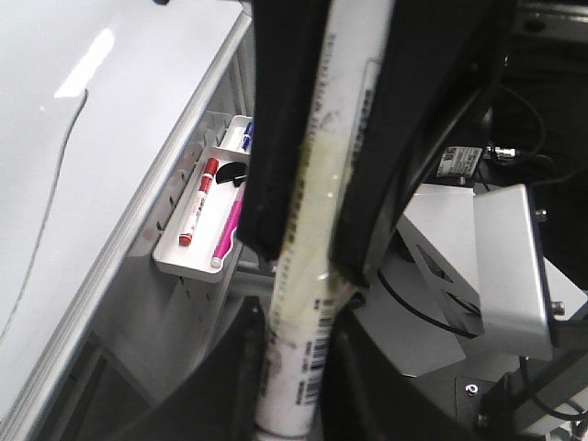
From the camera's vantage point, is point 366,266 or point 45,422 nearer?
point 366,266

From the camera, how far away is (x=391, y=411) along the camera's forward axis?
0.225 ft

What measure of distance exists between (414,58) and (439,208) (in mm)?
462

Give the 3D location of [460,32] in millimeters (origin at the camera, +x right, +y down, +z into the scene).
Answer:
(31, -32, 87)

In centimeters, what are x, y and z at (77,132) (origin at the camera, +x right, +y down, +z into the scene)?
(-17.5, -5.6, 36.9)

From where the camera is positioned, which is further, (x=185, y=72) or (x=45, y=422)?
(x=185, y=72)

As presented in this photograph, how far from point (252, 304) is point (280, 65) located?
54 mm

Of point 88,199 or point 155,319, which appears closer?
point 88,199

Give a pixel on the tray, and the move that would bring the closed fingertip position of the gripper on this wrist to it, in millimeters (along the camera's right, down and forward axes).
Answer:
(197, 249), offset (-117, 24, 433)

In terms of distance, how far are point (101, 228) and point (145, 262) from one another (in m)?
0.157

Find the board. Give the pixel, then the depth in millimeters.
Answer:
(55, 138), 353 millimeters

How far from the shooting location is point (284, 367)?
0.294ft

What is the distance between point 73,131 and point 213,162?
0.278 metres

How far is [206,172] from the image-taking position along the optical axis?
0.623 meters

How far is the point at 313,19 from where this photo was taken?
3.73 inches

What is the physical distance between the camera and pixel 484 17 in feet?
0.287

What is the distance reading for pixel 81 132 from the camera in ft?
1.218

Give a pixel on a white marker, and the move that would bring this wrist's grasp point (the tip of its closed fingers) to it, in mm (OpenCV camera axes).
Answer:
(308, 304), offset (3, -13, -27)

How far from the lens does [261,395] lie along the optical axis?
0.293 feet

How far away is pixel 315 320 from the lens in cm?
9.0
